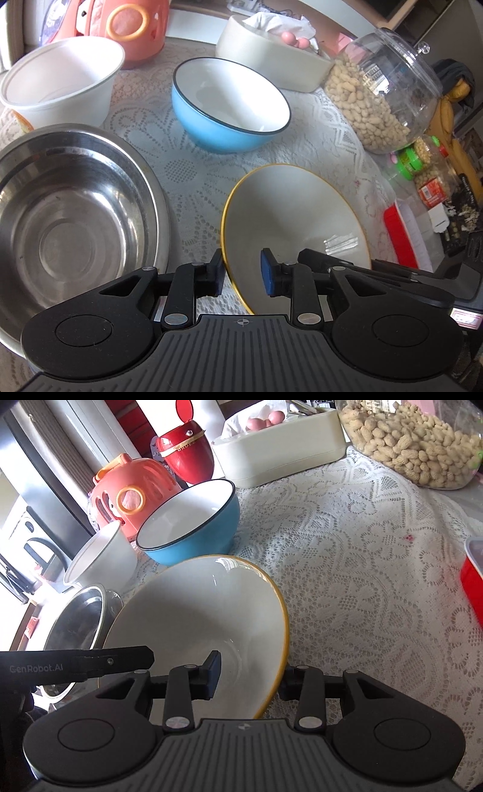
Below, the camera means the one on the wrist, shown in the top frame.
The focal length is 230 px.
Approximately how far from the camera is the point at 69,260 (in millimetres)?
143

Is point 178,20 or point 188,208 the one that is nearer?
point 188,208

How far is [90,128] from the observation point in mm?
147

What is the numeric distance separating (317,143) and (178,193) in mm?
266

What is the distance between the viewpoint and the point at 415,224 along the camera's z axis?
1.176 ft

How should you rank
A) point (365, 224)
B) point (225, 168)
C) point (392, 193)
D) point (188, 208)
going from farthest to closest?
point (392, 193)
point (365, 224)
point (225, 168)
point (188, 208)

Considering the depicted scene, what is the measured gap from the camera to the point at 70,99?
0.433ft

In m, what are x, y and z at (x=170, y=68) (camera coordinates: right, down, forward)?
(-0.119, -0.218, 0.319)

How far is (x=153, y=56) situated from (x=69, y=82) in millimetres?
140

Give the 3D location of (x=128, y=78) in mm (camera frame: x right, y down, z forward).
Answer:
(-172, -183, 273)

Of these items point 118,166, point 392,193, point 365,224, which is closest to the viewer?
point 118,166

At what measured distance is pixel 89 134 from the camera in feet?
0.473

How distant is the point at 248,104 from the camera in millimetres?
285

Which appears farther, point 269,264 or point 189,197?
point 189,197

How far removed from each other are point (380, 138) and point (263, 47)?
302 millimetres

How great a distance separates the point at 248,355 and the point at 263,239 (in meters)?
0.153

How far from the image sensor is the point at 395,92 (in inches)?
13.85

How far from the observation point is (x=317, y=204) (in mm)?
209

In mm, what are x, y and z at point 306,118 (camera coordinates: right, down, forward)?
(122, -156, 402)

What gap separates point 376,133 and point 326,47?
182.7 centimetres

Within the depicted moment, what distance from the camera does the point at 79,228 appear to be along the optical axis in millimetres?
159

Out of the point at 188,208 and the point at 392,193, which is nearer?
the point at 188,208

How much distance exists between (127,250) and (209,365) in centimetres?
15.5
